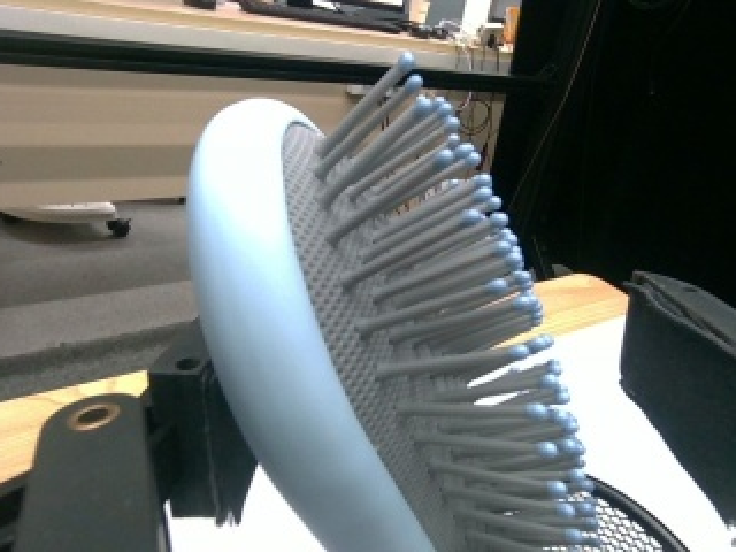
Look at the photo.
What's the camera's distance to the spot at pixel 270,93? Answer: In camera coordinates, the spot at pixel 270,93 has a depth of 1.228 m.
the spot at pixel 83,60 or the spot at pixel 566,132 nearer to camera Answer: In the depth comparison of the spot at pixel 83,60 and the spot at pixel 566,132, the closer one is the spot at pixel 83,60.
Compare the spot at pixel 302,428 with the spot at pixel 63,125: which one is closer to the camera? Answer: Of the spot at pixel 302,428 and the spot at pixel 63,125, the camera is closer to the spot at pixel 302,428.
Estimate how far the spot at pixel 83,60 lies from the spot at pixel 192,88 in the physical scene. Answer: The Euclidean distance from the spot at pixel 192,88 to the spot at pixel 83,60 measures 0.398 m.
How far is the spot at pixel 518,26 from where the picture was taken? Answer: The scene depth at the spot at pixel 518,26 is 1.138 m.
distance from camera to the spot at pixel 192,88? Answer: The distance from the camera to the spot at pixel 192,88 is 1.147 m.
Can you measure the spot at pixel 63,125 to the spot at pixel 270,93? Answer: The segment joining the spot at pixel 63,125 and the spot at pixel 270,93 has a length of 0.442 m.
